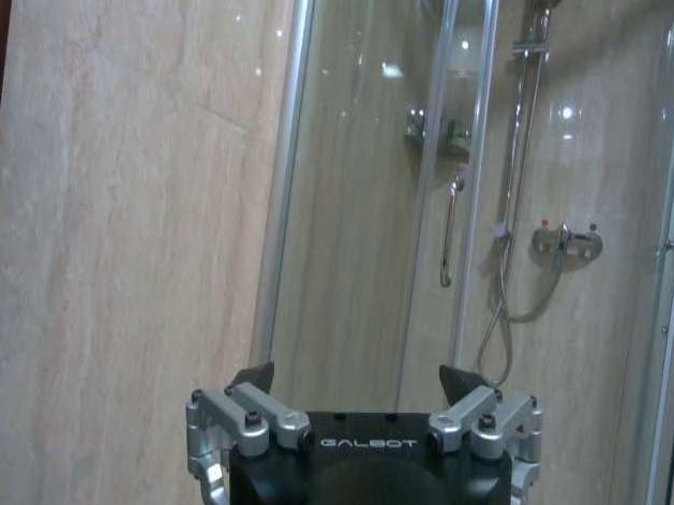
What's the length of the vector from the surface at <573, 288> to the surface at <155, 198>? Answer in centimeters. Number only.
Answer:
127.6
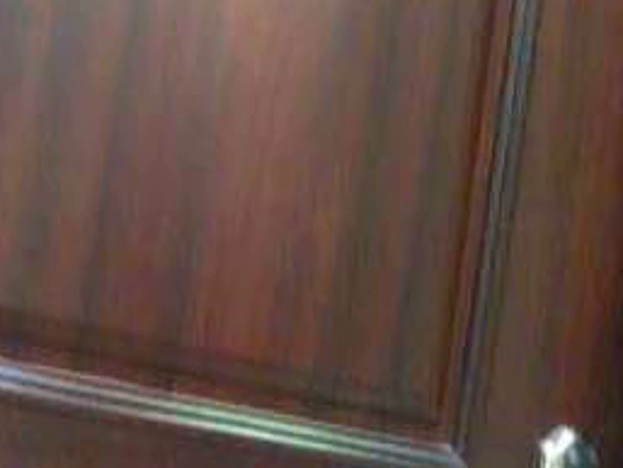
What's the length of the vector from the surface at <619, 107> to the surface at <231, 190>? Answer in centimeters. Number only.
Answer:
29.5
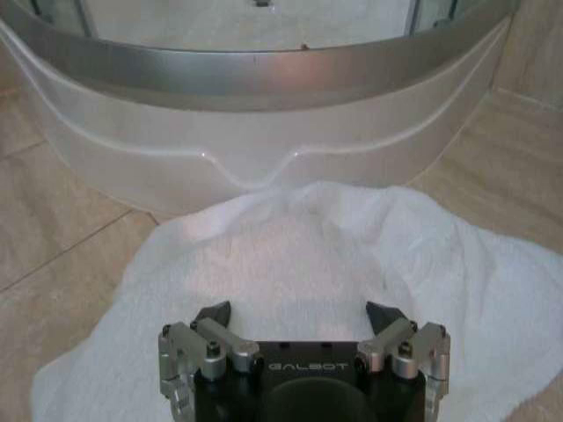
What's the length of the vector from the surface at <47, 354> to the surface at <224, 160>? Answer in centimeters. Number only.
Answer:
27.9
